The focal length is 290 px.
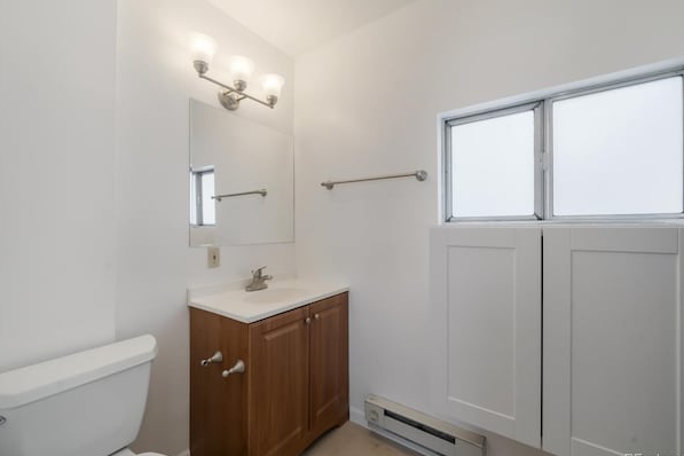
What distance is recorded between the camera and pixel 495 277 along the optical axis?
1.16 meters

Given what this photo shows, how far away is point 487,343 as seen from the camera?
1175 mm

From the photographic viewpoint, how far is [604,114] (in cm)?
129

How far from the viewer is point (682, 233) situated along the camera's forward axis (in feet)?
2.88

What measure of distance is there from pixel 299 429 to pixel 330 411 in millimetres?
264

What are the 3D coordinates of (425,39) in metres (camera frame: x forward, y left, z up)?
(1.58, -0.46, 1.04)

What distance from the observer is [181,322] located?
144cm

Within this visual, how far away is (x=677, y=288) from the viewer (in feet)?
2.92

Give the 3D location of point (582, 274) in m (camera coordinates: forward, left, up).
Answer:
(1.01, -0.82, -0.16)

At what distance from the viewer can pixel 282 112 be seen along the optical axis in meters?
2.01

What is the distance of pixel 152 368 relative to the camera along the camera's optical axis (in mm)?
1338

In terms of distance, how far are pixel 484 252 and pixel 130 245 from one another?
1.52 meters

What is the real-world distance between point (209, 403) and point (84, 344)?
605 mm

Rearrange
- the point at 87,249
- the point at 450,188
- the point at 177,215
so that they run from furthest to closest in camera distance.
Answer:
the point at 450,188, the point at 177,215, the point at 87,249

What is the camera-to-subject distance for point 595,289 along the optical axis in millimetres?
995

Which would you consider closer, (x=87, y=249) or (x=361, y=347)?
(x=87, y=249)

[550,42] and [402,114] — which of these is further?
[402,114]

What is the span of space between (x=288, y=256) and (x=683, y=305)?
71.7 inches

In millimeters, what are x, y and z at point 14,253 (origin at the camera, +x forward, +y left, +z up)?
(932, 1109, -87)

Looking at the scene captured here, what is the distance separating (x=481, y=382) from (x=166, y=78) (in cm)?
198

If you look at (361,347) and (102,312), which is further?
(361,347)

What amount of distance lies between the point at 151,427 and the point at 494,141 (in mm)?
2212

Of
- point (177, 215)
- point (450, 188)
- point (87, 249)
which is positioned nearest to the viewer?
point (87, 249)
